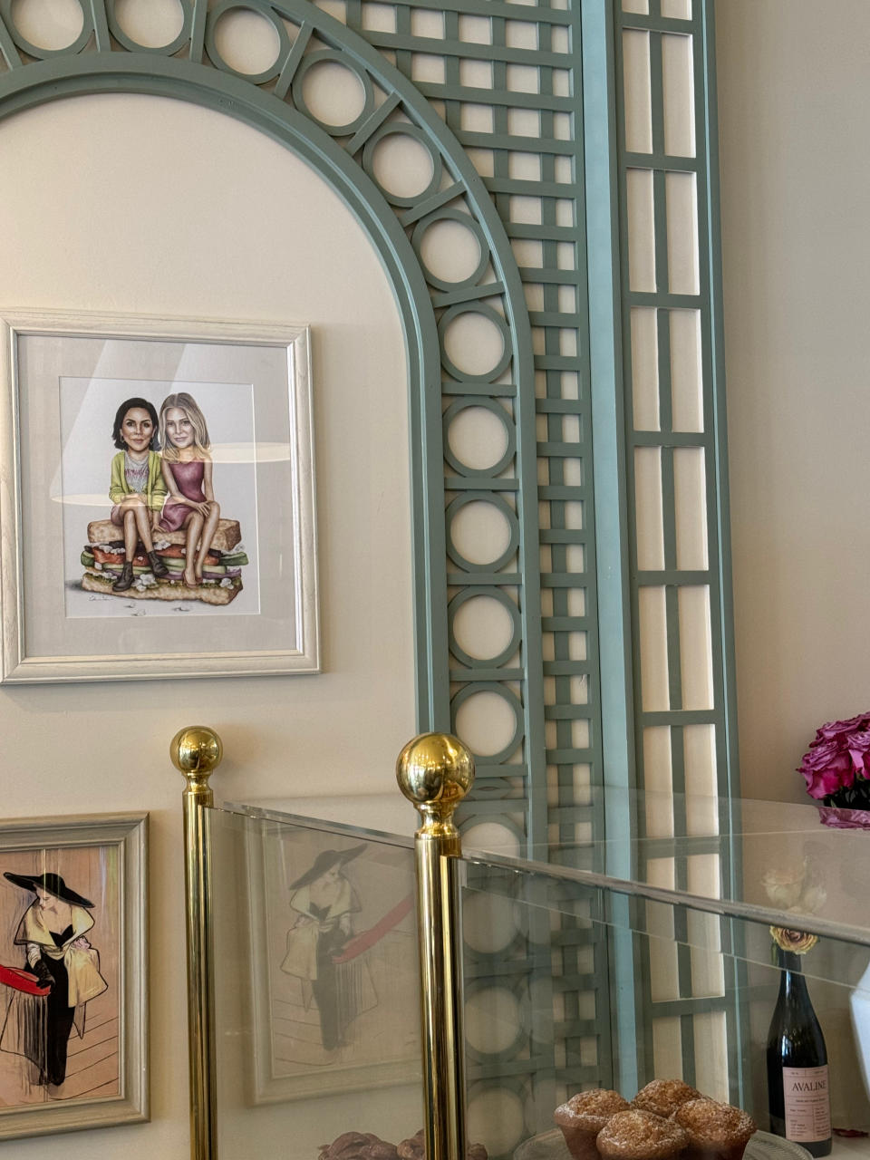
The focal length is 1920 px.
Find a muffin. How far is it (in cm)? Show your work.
Position in the image: (663, 1097)
Edge pixels: (631, 1102), (699, 1092)
Size in the image = √((699 − 631)² + (1102 − 1092)²) = 69 px
Real size ≈ 7.5 cm
Distance = focal length × real size / size in the image = 1920 × 7.5 / 69 = 208.7 cm
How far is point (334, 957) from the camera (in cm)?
262.8
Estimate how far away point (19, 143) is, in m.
3.158
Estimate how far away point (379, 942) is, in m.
2.511
